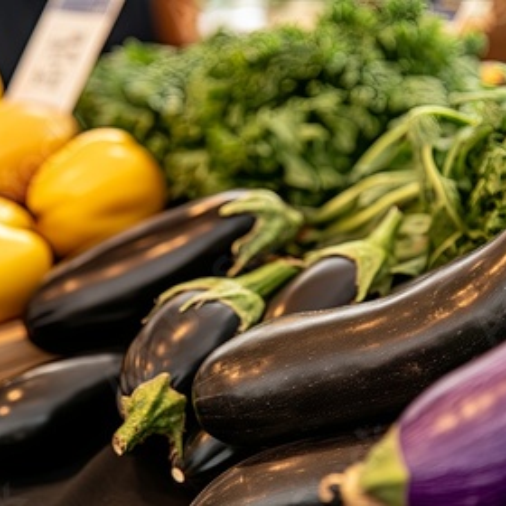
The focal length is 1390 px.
[request] How much distance separates the camera from the dark eggplant seen at (405, 324)? Reply in plain English.
[reply] The dark eggplant seen at (405, 324) lies at roughly 21.3 inches from the camera.
[request] wondering how long the eggplant stem seen at (237, 290) is
Reply in plain English.
[reply] The length of the eggplant stem seen at (237, 290) is about 3.2 inches.
[request] How far would I have to move to get from the dark eggplant seen at (405, 324) to the eggplant stem seen at (237, 290) in a straight line? Reply in plain English.
[reply] A straight line from the dark eggplant seen at (405, 324) to the eggplant stem seen at (237, 290) would be 6.1 inches long.
